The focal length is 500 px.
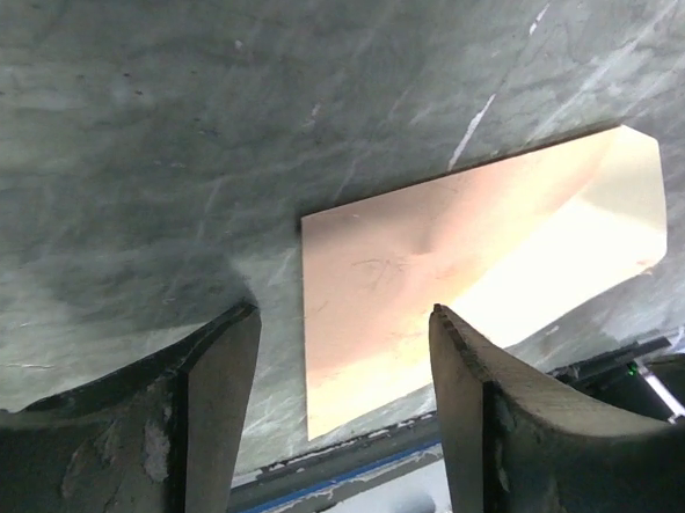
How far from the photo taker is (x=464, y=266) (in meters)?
0.19

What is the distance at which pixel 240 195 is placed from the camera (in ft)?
0.38

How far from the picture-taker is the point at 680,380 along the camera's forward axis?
0.514 ft

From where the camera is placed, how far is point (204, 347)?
105 millimetres

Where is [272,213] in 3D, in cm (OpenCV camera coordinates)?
(-1.7, -1.1, 12.6)

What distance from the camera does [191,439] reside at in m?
0.10

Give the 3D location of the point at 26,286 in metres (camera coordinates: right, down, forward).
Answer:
(-0.068, 0.006, 0.110)

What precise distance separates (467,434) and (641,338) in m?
0.46

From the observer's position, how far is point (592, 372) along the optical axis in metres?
0.44

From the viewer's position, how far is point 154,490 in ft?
0.26

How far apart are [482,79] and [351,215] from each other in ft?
0.16

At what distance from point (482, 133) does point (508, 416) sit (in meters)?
0.09

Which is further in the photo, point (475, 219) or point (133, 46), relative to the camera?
point (475, 219)

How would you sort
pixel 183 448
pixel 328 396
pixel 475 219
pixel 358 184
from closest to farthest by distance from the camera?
1. pixel 183 448
2. pixel 358 184
3. pixel 475 219
4. pixel 328 396

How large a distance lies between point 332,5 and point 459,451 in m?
0.09

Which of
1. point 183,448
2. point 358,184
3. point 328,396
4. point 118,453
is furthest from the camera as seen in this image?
point 328,396

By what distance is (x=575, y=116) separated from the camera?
0.15 meters

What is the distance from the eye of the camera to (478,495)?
0.284ft

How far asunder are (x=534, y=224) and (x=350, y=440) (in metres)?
0.17

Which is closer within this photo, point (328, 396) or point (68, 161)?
point (68, 161)

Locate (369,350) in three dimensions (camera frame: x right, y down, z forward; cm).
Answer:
(1.1, 3.9, 20.7)

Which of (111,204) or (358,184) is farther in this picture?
(358,184)

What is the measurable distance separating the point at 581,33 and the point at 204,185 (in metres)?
0.10
